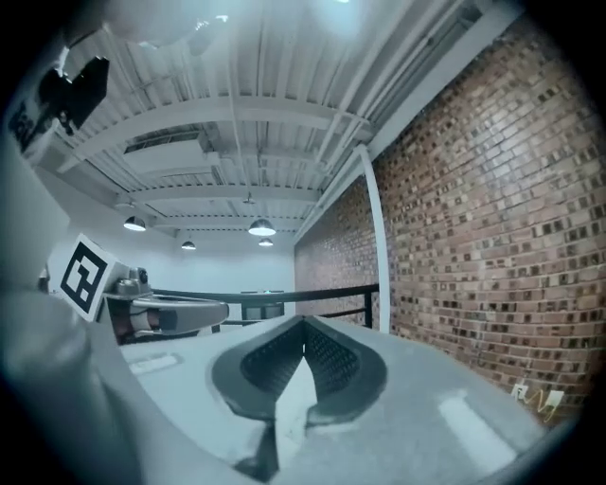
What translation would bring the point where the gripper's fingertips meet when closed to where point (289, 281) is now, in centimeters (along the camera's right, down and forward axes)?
(-60.8, 149.6, 561.9)

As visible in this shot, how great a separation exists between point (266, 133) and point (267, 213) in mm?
2933

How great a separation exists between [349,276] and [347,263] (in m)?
0.20

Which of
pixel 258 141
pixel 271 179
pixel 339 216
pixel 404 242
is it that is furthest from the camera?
pixel 271 179

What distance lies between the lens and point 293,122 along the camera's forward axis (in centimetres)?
128.3

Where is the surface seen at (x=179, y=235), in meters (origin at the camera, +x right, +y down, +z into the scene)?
(-5.201, -0.357, 4.860)

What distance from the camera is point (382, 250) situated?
1188 mm

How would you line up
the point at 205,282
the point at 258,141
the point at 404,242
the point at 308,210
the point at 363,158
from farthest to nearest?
the point at 205,282
the point at 308,210
the point at 258,141
the point at 363,158
the point at 404,242

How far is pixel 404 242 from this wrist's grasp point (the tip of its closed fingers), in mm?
1354

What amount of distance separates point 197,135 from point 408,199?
2.44m

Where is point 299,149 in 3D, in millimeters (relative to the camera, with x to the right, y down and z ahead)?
(-73, -1484, 2005)

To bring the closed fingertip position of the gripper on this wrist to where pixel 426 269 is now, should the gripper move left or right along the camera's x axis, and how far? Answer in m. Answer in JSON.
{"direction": "right", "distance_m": 0.944}

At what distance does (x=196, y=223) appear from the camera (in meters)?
4.16

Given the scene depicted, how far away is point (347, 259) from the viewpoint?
6.822 ft

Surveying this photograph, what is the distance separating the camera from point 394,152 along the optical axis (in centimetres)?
115.4

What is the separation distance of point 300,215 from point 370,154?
11.078ft

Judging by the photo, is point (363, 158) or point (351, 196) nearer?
point (363, 158)

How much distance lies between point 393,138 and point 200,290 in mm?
6874

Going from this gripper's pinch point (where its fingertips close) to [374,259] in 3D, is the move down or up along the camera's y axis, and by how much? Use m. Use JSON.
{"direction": "down", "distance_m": 0.117}

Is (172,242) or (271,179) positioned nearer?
(271,179)

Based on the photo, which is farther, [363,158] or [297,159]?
[297,159]

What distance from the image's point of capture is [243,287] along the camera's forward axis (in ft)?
17.18

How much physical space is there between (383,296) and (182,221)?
19.124ft

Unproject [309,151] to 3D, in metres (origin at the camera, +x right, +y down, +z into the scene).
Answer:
(0.076, -1.471, 2.038)

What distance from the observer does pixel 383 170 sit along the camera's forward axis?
1342 mm

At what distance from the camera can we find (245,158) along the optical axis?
207.8 centimetres

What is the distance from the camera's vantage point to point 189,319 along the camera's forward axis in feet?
0.37
